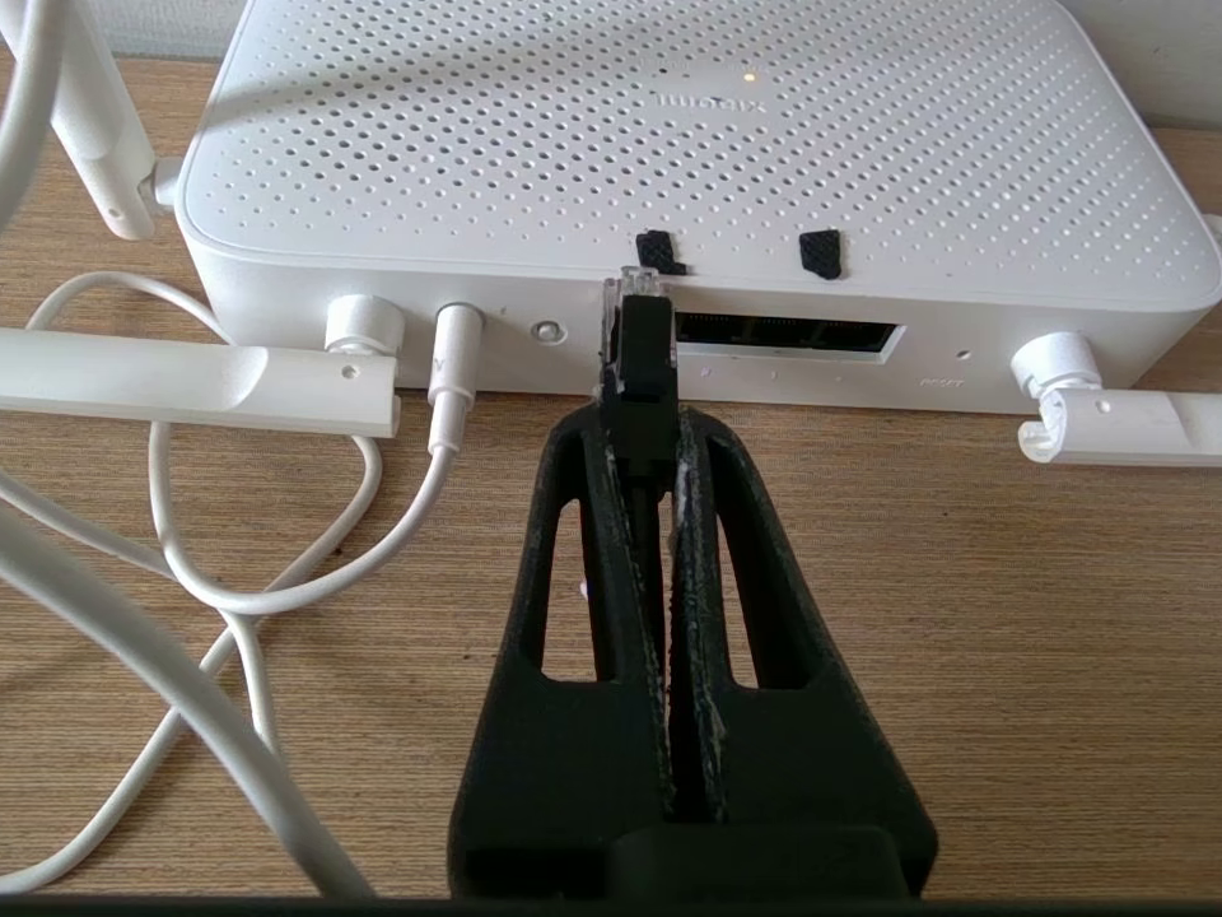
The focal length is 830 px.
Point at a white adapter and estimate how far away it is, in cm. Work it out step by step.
Location: (446, 148)
Opposite edges: (175, 206), (1193, 206)
Apparent size = 1193 - 175 = 1018 px
Actual size ~ 20.0 cm
Distance from the camera = focal length * actual size / apparent size = 830 * 20.0 / 1018 = 16.3 cm
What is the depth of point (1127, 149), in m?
0.174
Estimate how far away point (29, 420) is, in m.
0.161
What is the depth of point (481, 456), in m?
0.167
